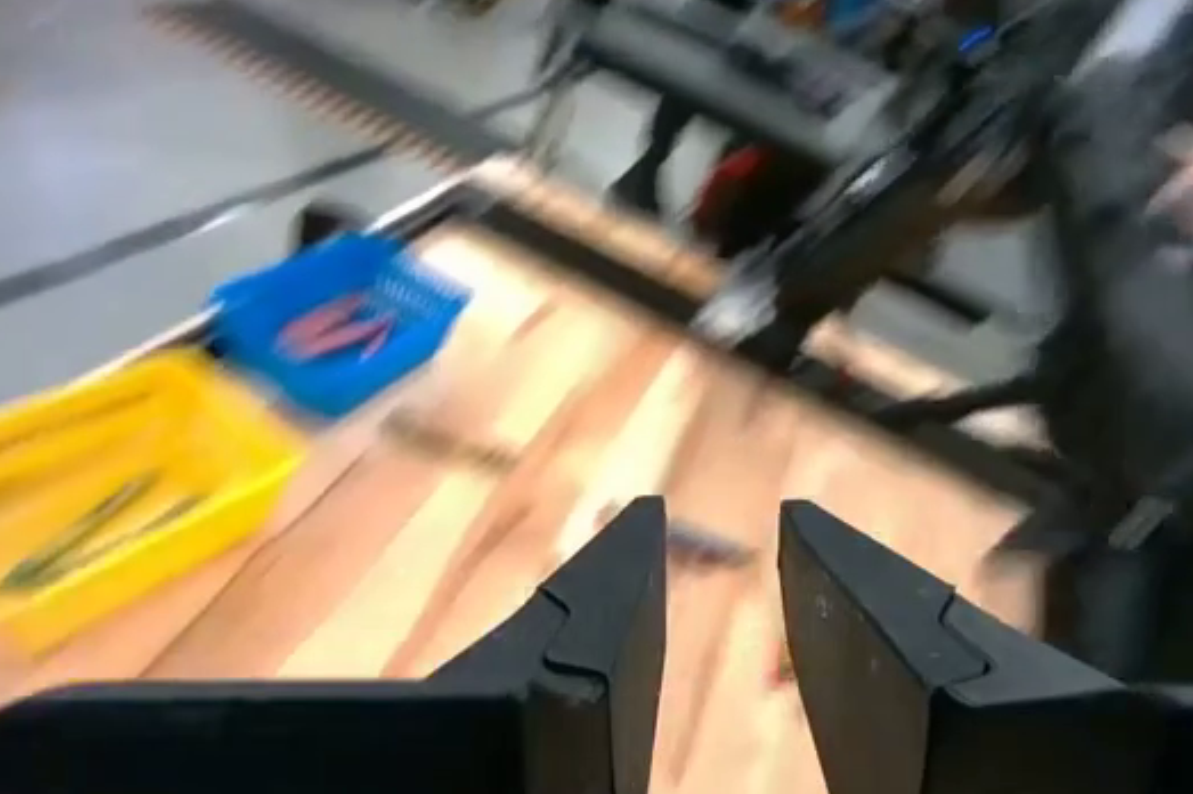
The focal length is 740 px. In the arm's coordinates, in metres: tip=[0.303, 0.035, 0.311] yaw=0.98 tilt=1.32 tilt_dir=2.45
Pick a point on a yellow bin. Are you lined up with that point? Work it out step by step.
Yellow bin: pixel (80, 498)
Where the gripper would land if lowered vertically: below the picture
Gap right in the picture ≈ -0.238 m
Gap up in the picture ≈ 0.215 m
Picture right, in the arm's axes = (cos(yaw), sin(yaw)) = (cos(0.98), sin(0.98)) = (0.557, 0.830)
Picture up, in the arm's axes = (-sin(yaw), cos(yaw)) = (-0.830, 0.557)
Move = gap right × picture right + gap up × picture up = -0.238 × (0.557, 0.830) + 0.215 × (-0.830, 0.557) = (-0.311, -0.078) m
Goal = tip + move = (0.303, 0.035) + (-0.311, -0.078) = (-0.008, -0.043) m
Length of the move = √((-0.311)² + (-0.078)²) = 0.321 m
Lined up (within 0.02 m)? 0.321 ≥ 0.02, so no
